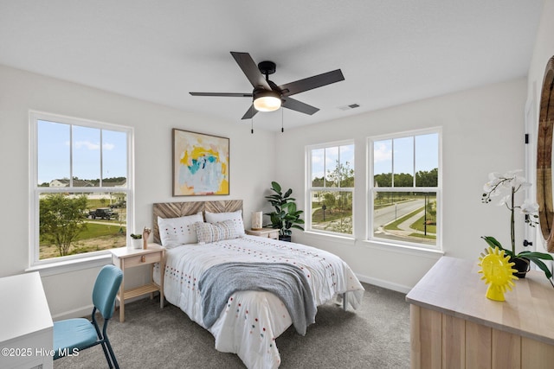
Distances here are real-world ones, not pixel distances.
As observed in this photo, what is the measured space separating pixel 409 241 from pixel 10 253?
4.67 metres

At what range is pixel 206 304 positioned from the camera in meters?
2.34

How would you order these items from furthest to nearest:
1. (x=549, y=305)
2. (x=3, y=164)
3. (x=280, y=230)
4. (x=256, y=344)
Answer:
(x=280, y=230) → (x=3, y=164) → (x=256, y=344) → (x=549, y=305)

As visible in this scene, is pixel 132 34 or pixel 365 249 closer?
pixel 132 34

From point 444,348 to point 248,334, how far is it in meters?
1.31

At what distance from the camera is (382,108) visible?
379cm

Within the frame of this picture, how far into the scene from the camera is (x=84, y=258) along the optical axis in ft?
9.82

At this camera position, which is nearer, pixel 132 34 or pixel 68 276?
pixel 132 34

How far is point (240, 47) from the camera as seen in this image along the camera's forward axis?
2129mm

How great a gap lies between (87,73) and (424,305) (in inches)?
136

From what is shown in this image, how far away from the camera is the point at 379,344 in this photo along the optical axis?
2.39m

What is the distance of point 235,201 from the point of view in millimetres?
4547

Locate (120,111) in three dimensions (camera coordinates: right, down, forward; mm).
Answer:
(-1992, -927, 3262)

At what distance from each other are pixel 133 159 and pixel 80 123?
681mm

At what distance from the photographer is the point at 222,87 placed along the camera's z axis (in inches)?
117

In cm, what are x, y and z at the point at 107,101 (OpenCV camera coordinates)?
(-208, -102, 314)

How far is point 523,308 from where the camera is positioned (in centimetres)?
113

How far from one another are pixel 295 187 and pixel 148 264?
285 cm

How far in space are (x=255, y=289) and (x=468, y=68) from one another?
2.92 meters

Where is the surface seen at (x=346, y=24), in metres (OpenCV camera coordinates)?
(0.51, -1.16, 1.86)

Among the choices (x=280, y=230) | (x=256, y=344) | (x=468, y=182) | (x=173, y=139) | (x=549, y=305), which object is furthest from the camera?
(x=280, y=230)

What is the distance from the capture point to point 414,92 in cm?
315

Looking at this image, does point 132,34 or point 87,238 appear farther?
point 87,238
